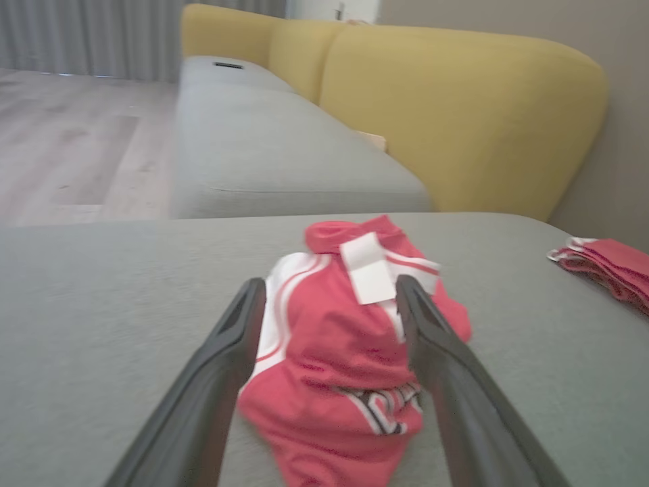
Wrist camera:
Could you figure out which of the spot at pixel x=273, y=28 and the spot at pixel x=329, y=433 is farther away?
The more distant is the spot at pixel x=273, y=28.
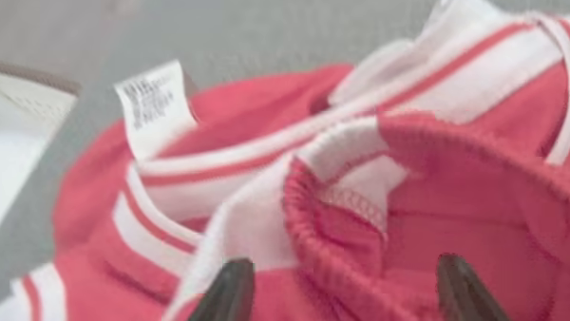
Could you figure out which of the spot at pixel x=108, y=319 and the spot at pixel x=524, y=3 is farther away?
The more distant is the spot at pixel x=524, y=3.
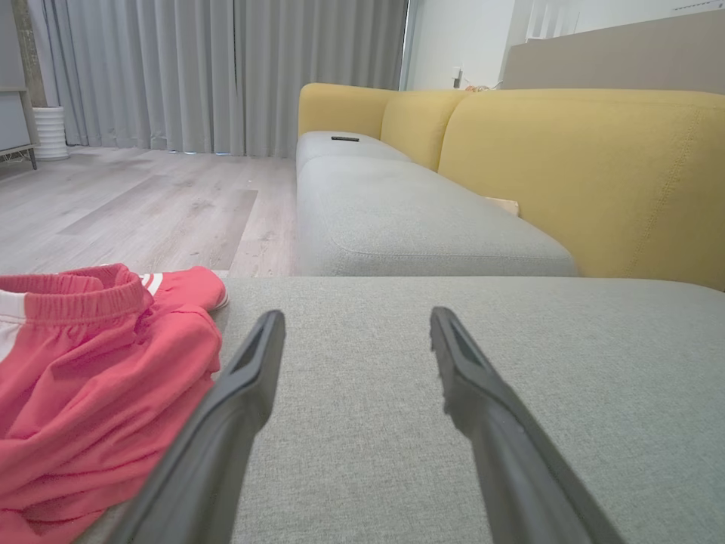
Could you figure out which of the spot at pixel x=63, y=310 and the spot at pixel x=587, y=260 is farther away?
The more distant is the spot at pixel x=587, y=260.
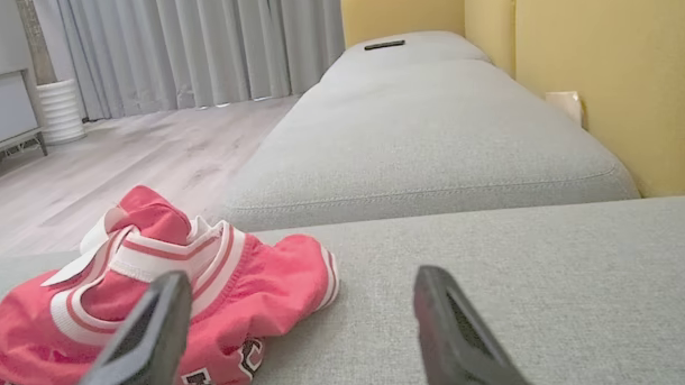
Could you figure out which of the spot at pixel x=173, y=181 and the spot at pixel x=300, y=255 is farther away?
The more distant is the spot at pixel x=173, y=181.
